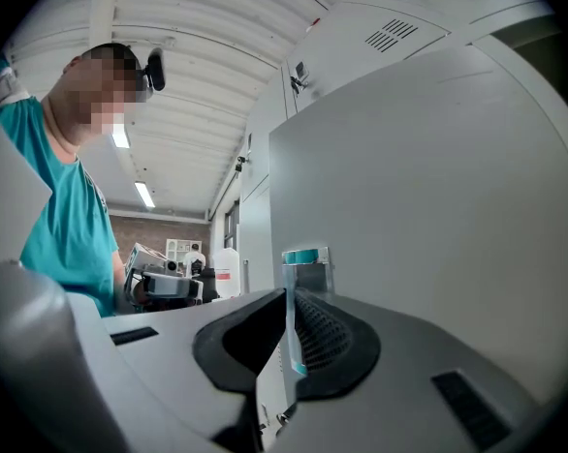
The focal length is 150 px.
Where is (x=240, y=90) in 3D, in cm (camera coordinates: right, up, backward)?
(-48.4, 145.8, -118.6)

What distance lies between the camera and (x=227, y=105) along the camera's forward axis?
1.35m

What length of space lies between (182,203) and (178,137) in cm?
250.3

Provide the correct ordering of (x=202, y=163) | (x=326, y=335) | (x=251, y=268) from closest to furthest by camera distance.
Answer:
(x=326, y=335) < (x=251, y=268) < (x=202, y=163)

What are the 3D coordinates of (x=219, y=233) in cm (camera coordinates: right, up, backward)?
(-175.5, -20.9, -383.5)

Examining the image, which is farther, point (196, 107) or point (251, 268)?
point (196, 107)

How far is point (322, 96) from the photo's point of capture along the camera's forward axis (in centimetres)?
18.2

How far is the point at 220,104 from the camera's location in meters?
1.31

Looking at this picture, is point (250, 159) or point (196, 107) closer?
point (250, 159)

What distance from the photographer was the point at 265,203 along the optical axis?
12.31 inches

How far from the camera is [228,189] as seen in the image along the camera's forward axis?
112.19 inches

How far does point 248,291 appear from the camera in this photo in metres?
0.36

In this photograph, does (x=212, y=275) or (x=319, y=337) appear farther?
(x=212, y=275)

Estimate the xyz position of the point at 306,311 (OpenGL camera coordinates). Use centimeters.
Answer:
(1.5, -5.8, -9.2)

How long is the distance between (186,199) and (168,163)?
165.1 centimetres

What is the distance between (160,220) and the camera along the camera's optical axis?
12.030ft

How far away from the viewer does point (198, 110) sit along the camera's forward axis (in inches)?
52.26

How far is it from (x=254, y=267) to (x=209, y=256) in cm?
446.7

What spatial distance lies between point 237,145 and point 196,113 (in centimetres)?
78.0

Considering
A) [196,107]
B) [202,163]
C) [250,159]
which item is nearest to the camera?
[250,159]

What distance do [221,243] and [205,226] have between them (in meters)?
1.13

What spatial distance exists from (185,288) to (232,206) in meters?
3.79

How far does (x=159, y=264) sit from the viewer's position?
0.22 metres
